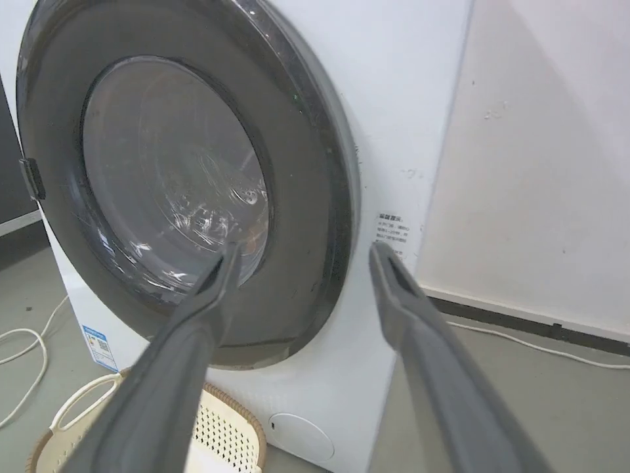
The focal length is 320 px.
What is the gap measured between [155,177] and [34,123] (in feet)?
0.564

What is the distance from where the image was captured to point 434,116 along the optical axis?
0.261m

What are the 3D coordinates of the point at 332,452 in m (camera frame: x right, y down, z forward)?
(0.027, 0.335, 0.497)

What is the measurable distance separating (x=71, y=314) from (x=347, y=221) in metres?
0.939

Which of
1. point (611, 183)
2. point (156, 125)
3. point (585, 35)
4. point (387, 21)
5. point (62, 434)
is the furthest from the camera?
point (611, 183)

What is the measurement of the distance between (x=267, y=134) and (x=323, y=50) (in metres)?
0.084

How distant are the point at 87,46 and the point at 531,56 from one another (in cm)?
77.1

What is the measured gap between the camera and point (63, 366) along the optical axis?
69.7cm

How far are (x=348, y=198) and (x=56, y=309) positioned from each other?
943mm

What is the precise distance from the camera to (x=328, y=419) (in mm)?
465

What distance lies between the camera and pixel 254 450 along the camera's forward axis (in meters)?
0.463

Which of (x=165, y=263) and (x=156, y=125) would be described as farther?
(x=165, y=263)

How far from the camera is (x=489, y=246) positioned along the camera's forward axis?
81.7cm

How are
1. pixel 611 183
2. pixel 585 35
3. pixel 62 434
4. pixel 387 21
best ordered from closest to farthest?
1. pixel 387 21
2. pixel 62 434
3. pixel 585 35
4. pixel 611 183

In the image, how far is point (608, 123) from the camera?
25.46 inches

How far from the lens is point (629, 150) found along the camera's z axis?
2.139 ft

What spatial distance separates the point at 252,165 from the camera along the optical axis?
35.5 centimetres

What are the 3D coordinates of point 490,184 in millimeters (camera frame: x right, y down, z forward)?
(407, -120, 763)

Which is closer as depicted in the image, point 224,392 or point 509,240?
point 224,392

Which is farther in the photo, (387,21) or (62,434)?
(62,434)

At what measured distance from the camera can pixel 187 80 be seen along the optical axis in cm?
33.6

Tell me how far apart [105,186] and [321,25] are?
1.258 feet

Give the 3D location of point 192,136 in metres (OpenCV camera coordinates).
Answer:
(-0.149, -0.121, 0.381)
